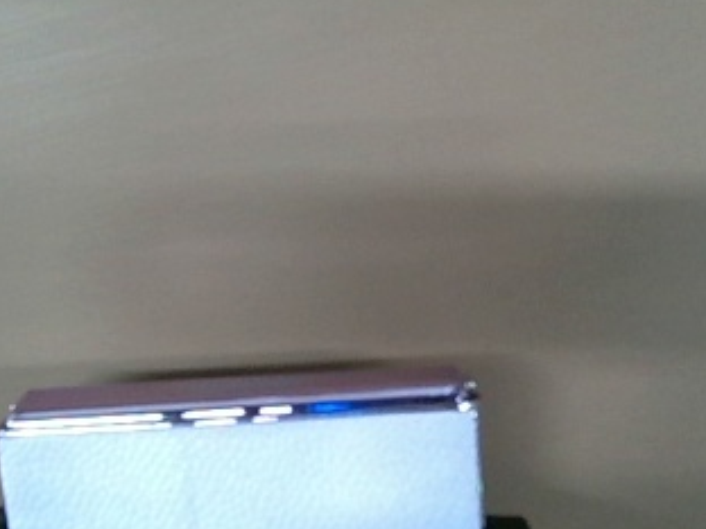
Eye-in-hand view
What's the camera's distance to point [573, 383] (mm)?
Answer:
Close to 165 mm.
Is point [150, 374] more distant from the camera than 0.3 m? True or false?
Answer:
false
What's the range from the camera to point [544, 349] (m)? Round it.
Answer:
It's 0.16 m away.
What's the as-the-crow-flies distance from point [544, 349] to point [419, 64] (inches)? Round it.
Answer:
2 in
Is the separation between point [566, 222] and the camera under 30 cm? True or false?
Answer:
true
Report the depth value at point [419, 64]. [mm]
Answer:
Depth: 158 mm.
